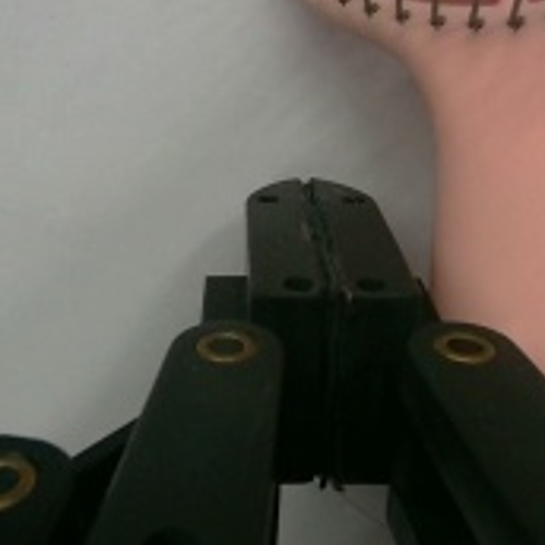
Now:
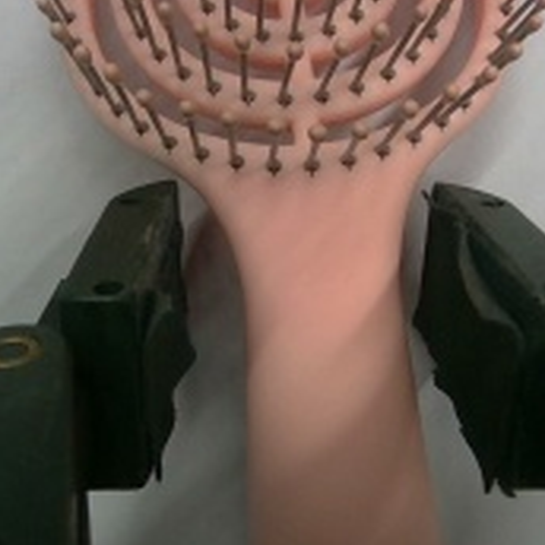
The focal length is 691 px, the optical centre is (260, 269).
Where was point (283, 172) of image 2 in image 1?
[486, 29]
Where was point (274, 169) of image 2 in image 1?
[476, 26]
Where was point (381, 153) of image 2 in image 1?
out of view
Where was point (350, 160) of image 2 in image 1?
out of view
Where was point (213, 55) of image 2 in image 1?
out of view
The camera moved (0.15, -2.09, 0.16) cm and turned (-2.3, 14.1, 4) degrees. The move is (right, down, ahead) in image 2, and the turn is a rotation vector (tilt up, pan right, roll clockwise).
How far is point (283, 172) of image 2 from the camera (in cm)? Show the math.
Match in image 1: (486, 29)
Lens distortion: small
Without the rotation = (486, 29) rotated by (2.3, -14.1, -4) degrees = (293, 0)
Parallax in y = 0 - 172 = -172 px
Pixels from centre = 0 - 269 = -269 px
Depth = (focal length · move down - pixels from centre · move ahead) / parallax = (691 · (-2.09) - (-269) · 0.16) / (-172) = (-1444.19 - (-43.04)) / (-172) = -1401.15 / (-172) = 8.1 cm
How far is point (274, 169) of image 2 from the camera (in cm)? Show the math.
Match in image 1: (476, 26)
Lens distortion: small
Without the rotation = (476, 26) rotated by (2.3, -14.1, -4) degrees = (284, -3)
Parallax in y = -3 - 169 = -172 px
Pixels from centre = -3 - 269 = -272 px
Depth = (focal length · move down - pixels from centre · move ahead) / parallax = (691 · (-2.09) - (-272) · 0.16) / (-172) = (-1444.19 - (-43.52)) / (-172) = -1400.67 / (-172) = 8.1 cm
